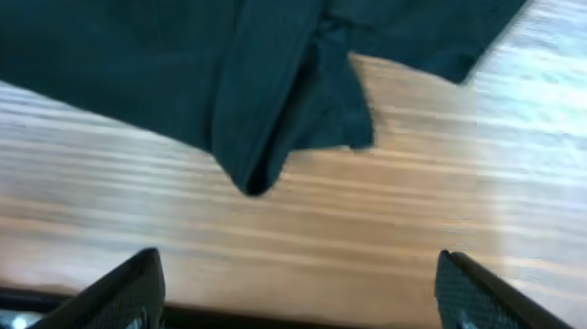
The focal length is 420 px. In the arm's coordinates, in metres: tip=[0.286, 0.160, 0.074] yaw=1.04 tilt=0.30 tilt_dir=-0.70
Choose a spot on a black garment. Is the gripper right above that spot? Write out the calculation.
Black garment: pixel (172, 4)
Going straight down, the gripper lands at: (321, 63)
Offset right in the image ≈ -0.054 m
Offset up in the image ≈ 0.021 m
Image right, in the arm's axes = (cos(yaw), sin(yaw)) = (cos(1.04), sin(1.04)) = (0.506, 0.862)
Image up, in the arm's axes = (-sin(yaw), cos(yaw)) = (-0.862, 0.506)
Move = offset right * image right + offset up * image up = -0.054 * (0.506, 0.862) + 0.021 * (-0.862, 0.506) = (-0.045, -0.036) m
Target = tip + move = (0.286, 0.160) + (-0.045, -0.036) = (0.241, 0.124) m
Length of the move = sqrt((-0.045)^2 + (-0.036)^2) = 0.058 m
Lined up (within 0.02 m)? 0.058 >= 0.02, so no
